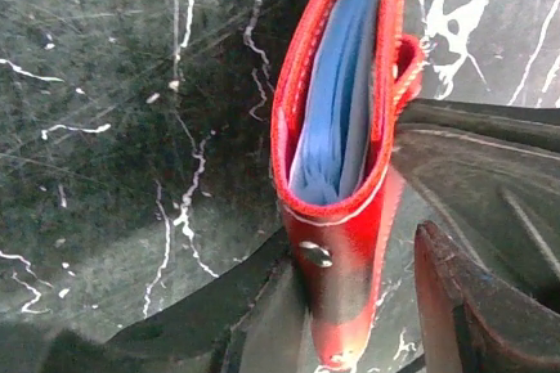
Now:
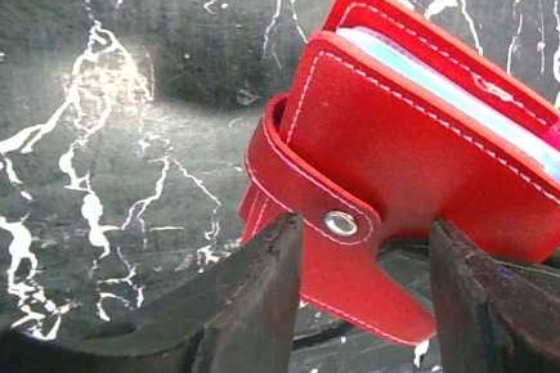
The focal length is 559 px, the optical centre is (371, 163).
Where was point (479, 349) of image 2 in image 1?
on the gripper
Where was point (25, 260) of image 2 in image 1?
out of view
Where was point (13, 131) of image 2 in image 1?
out of view
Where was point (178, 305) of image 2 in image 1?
on the gripper
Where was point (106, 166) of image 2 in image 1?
out of view
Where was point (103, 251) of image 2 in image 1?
out of view
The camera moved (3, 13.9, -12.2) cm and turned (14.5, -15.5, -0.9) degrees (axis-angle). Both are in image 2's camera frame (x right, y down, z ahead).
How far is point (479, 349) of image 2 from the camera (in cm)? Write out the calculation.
In image 1: it moves with the camera, so can't triangulate
Depth by eye ≈ 7.7 cm
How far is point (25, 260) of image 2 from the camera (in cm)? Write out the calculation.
In image 1: out of view, so can't triangulate
Depth by eye ≈ 26.1 cm
